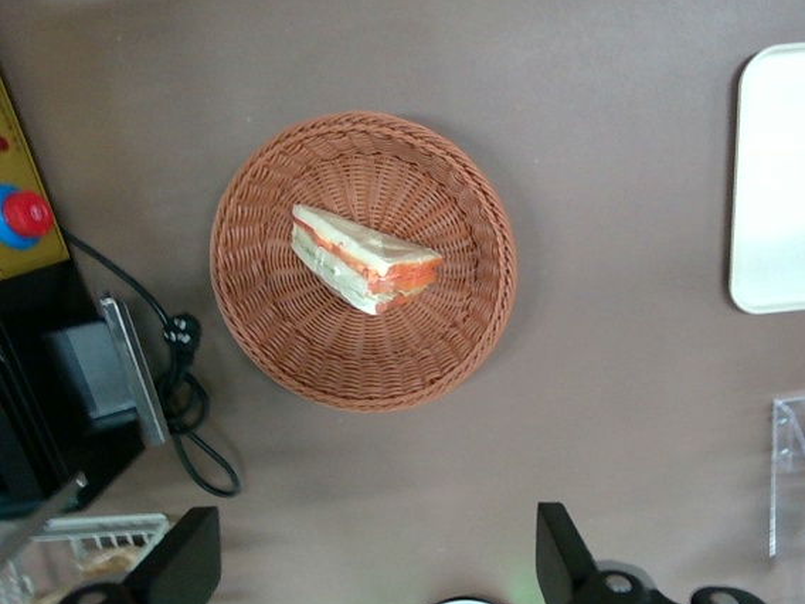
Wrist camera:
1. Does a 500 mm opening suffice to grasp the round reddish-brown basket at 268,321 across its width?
yes
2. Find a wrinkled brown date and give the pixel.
no wrinkled brown date in view
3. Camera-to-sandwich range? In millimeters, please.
499 mm
